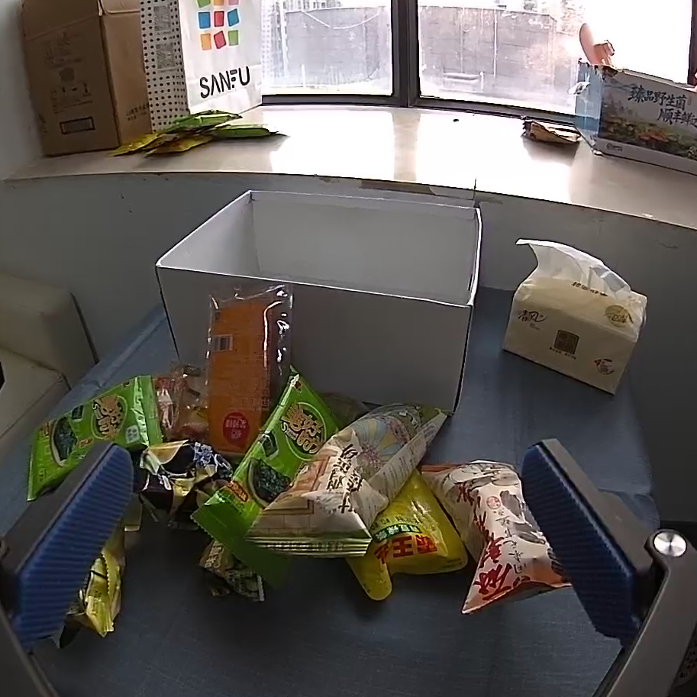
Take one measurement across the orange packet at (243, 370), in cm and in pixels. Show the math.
Real span ≈ 7.3 cm
Opposite edges: (205, 369), (290, 372)
Apparent span = √((290 − 205)² + (372 − 369)²) = 85 px
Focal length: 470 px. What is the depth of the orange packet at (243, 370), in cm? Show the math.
Distance = focal length × real span ÷ apparent span = 470 × 7.3 ÷ 85 = 40.4 cm
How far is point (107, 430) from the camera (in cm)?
36.3
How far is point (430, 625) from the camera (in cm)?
25.4
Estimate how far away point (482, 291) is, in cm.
58.2
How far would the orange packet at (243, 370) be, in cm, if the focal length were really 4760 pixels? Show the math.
Distance = focal length × real span ÷ apparent span = 4760 × 7.3 ÷ 85 = 408.8 cm
